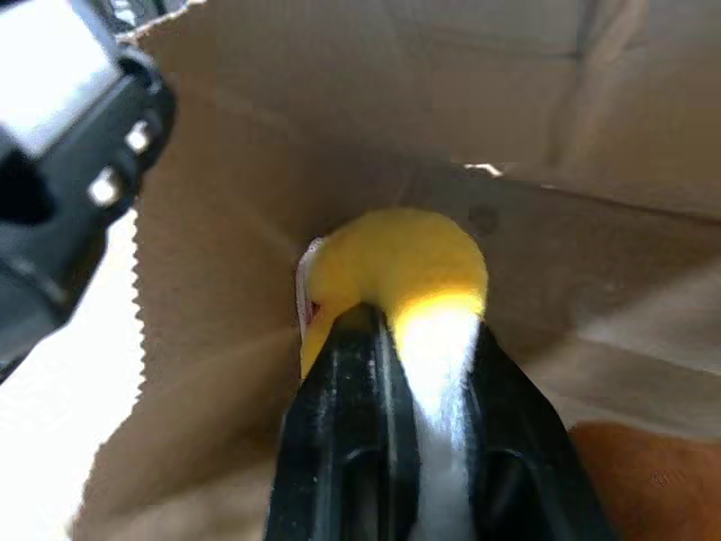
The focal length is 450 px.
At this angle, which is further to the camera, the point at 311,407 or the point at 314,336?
the point at 314,336

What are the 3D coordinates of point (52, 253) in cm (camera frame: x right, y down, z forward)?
(-4.1, -0.3, 5.9)

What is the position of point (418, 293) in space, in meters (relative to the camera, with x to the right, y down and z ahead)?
(0.010, 0.004, 0.075)

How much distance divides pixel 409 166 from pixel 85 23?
179mm

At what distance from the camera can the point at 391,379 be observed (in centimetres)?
6.6

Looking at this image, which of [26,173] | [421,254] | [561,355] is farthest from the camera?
[561,355]

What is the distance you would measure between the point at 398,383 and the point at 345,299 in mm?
31

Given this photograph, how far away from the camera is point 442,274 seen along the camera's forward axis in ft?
0.249

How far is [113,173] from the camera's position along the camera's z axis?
6.9 centimetres

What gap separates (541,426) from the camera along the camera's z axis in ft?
0.202

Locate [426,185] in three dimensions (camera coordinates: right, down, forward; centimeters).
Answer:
(3.7, -4.6, 23.4)

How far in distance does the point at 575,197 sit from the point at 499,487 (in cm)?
19.5

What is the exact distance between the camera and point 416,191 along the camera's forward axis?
23.4 cm

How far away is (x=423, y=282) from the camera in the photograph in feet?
0.249

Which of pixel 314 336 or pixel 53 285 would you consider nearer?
pixel 53 285

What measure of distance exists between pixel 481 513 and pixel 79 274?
0.217 ft

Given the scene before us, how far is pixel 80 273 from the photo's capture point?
6.4cm

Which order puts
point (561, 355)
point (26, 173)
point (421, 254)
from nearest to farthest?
1. point (26, 173)
2. point (421, 254)
3. point (561, 355)

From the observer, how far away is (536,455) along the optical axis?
0.058 metres

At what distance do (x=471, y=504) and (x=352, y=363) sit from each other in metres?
0.025

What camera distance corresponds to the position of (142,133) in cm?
7.5

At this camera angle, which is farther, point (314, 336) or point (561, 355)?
point (561, 355)

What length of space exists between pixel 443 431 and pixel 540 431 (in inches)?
0.53
